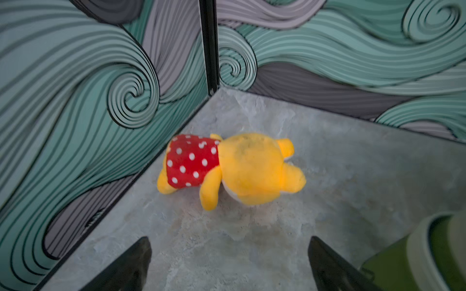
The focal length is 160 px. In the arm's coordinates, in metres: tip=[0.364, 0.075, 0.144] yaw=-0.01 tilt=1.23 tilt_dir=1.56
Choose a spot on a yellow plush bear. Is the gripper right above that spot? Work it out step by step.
Yellow plush bear: at (232, 168)
Where the gripper would land: (228, 282)
Offset right in the picture: about 0.006 m
Offset up in the picture: about 0.103 m
Picture right, in the arm's axes = (cos(yaw), sin(yaw)) = (cos(-0.01), sin(-0.01)) = (1.000, -0.010)
Picture up, in the arm's axes = (-sin(yaw), cos(yaw)) = (0.010, 1.000)
Move = offset right * picture right + offset up * picture up = 0.006 * (1.000, -0.010) + 0.103 * (0.010, 1.000) = (0.007, 0.103) m
New position = tip + move = (0.364, 0.075) + (0.007, 0.103) = (0.371, 0.178) m
Distance to move = sqrt(0.007^2 + 0.103^2) = 0.103 m
Lined up (within 0.02 m)? 0.103 >= 0.02, so no
